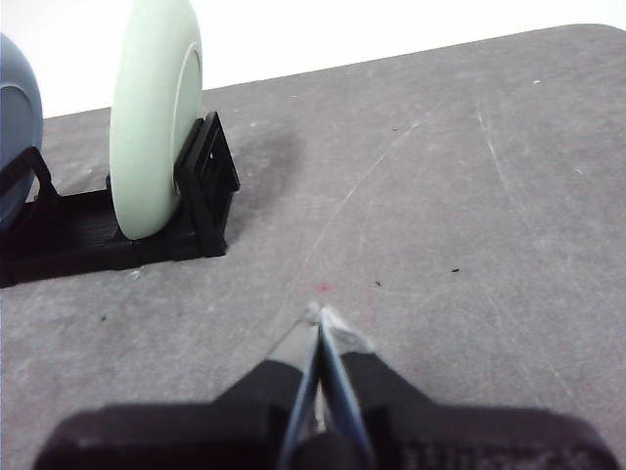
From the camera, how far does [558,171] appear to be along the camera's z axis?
368 mm

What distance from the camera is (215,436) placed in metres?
0.05

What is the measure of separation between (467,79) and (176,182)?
41.9 cm

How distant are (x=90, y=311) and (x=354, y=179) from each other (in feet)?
0.81

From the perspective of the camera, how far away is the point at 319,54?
0.71 m

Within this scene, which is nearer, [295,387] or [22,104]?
[295,387]

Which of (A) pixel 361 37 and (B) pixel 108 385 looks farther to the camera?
(A) pixel 361 37

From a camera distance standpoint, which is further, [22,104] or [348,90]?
[348,90]

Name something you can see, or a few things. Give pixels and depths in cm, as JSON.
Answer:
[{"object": "green plate", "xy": [152, 112], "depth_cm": 26.6}]

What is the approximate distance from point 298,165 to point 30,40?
0.53 m

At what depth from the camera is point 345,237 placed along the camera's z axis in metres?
0.35

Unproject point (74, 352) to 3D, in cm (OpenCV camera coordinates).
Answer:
(-16.2, 7.8, 29.2)

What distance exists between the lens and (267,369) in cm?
9.1

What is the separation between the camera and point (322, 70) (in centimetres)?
71.3

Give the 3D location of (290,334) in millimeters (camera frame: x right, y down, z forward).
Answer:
(-8, 25, 110)

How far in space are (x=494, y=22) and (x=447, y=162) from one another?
0.41 m

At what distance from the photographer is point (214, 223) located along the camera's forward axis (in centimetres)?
34.5

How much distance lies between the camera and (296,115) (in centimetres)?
57.6
